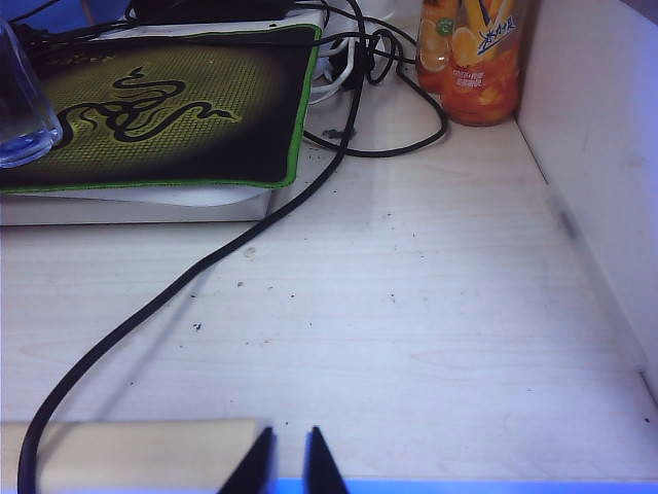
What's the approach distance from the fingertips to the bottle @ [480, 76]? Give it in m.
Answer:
0.340 m.
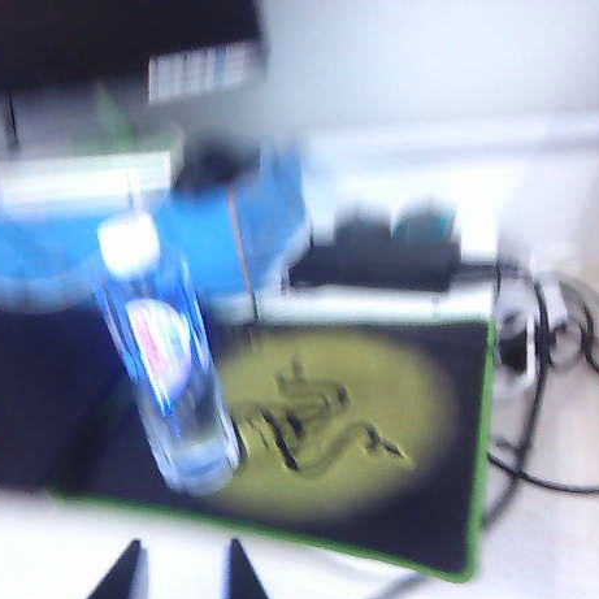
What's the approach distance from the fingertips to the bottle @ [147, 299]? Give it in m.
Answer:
0.222 m.
